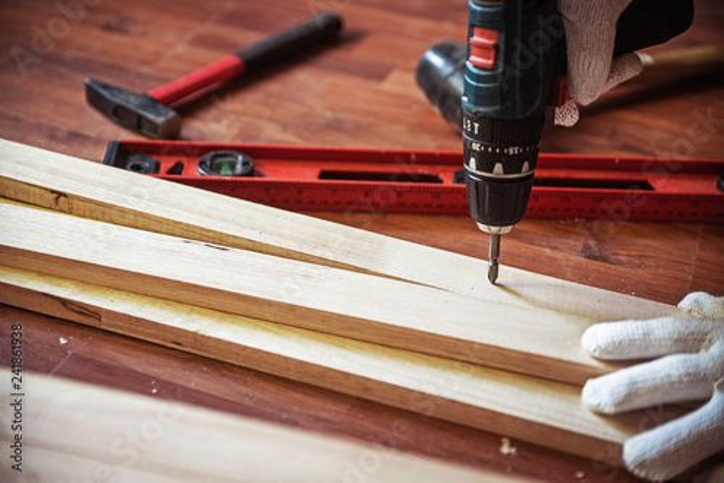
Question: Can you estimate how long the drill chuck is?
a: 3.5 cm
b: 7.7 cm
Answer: b: 7.7 cm

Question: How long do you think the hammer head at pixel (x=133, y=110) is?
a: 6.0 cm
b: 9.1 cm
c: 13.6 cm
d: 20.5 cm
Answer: b: 9.1 cm

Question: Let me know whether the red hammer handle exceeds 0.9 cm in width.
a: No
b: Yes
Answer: b: Yes

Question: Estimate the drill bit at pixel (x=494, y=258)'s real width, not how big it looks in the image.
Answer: 0.6 cm

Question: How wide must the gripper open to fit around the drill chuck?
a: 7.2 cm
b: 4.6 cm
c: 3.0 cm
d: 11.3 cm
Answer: b: 4.6 cm

